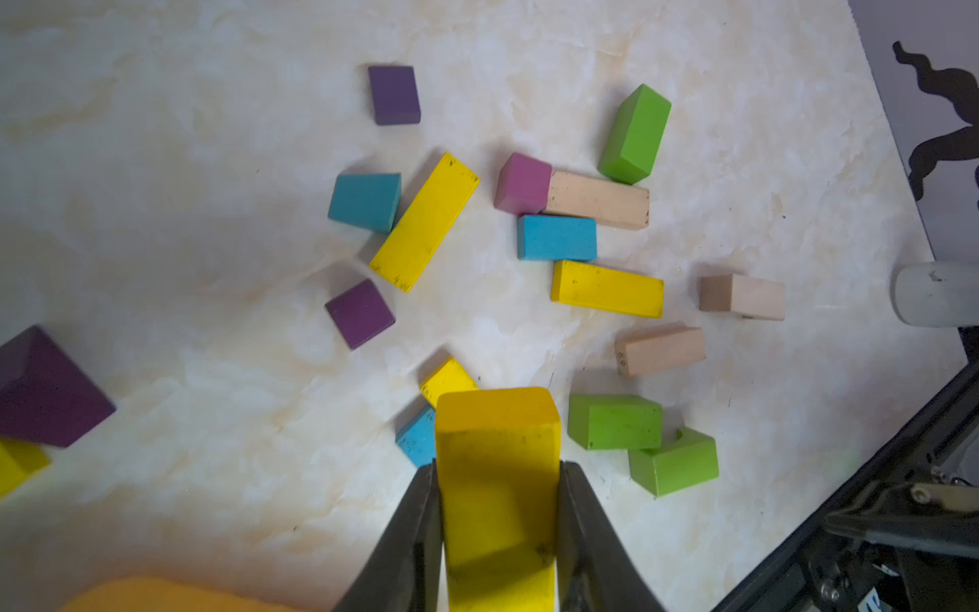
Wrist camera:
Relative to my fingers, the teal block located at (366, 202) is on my left.
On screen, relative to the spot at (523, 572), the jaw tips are higher.
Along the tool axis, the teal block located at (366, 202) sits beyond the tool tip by 6 inches.
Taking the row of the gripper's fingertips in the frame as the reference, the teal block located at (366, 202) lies above it.
